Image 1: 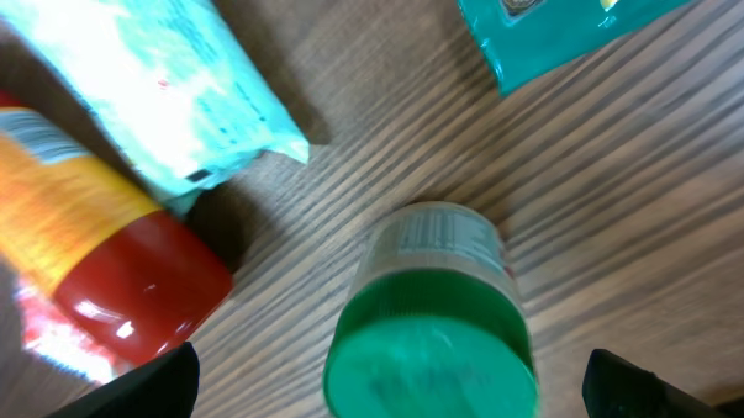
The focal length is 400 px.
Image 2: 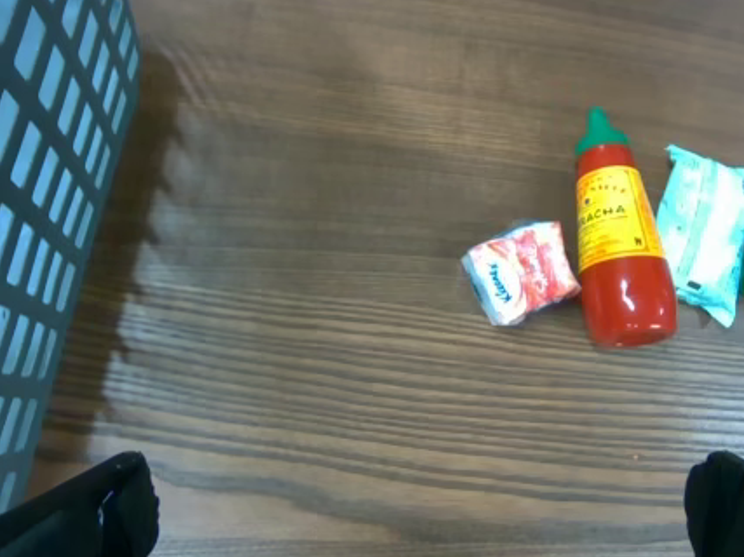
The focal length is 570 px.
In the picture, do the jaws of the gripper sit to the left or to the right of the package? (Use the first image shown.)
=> right
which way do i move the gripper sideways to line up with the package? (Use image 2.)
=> right
